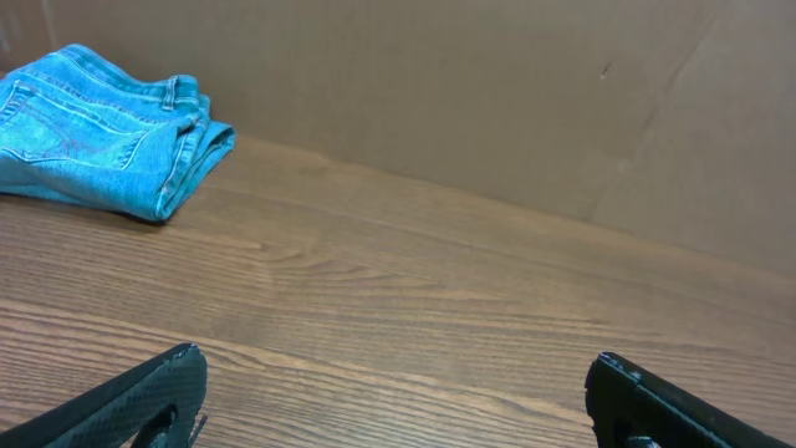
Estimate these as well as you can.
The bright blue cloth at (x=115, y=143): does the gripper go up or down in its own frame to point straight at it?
Down.
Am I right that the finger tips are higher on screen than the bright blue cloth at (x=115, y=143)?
No.
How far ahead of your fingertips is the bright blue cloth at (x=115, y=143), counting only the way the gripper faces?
311mm.
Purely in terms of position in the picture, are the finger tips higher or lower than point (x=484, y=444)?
Higher.
